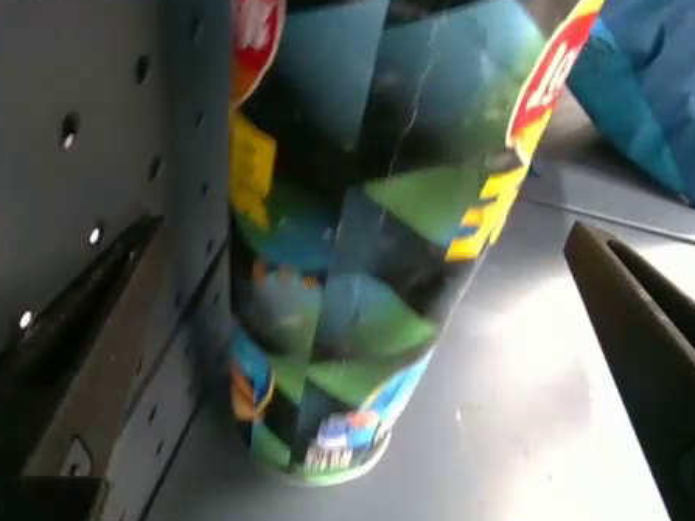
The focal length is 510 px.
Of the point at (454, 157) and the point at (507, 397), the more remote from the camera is the point at (507, 397).
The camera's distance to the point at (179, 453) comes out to 17.2 centimeters.
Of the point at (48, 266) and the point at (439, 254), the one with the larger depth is the point at (439, 254).
